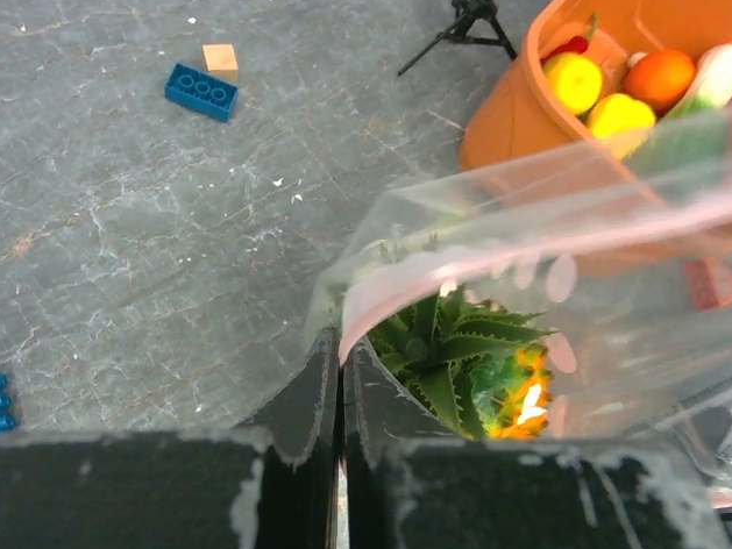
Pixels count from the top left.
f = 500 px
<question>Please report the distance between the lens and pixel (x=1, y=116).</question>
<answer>about 42.9 cm</answer>
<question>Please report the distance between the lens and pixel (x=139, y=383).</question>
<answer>about 40.3 cm</answer>
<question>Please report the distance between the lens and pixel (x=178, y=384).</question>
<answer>about 41.3 cm</answer>
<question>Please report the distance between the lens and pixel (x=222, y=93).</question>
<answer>about 48.3 cm</answer>
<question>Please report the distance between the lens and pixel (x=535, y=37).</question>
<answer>about 43.3 cm</answer>
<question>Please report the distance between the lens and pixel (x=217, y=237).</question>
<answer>about 46.1 cm</answer>
